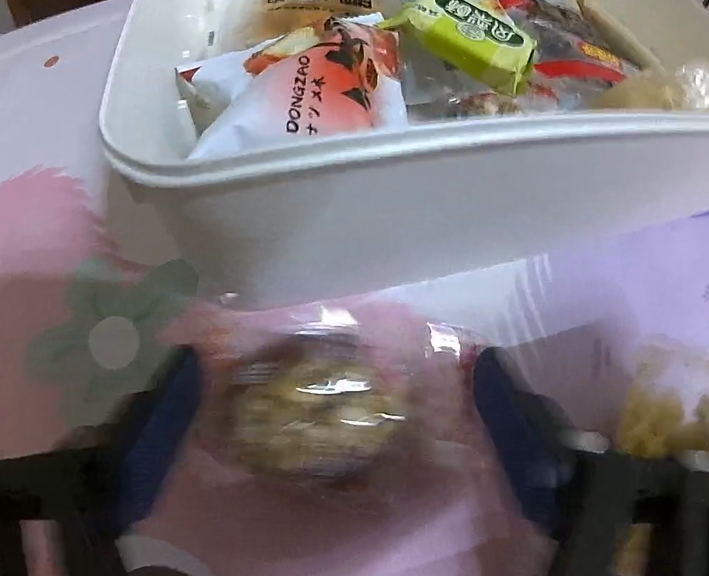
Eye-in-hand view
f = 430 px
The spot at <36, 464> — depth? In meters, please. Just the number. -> 0.062
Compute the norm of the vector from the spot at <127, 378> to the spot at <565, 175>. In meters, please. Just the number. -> 0.155
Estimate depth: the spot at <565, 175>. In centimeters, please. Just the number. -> 10.6
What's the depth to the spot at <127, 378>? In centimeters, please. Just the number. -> 13.6
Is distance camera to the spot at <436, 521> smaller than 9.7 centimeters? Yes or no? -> No.
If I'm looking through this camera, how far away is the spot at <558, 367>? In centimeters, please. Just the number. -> 15.1
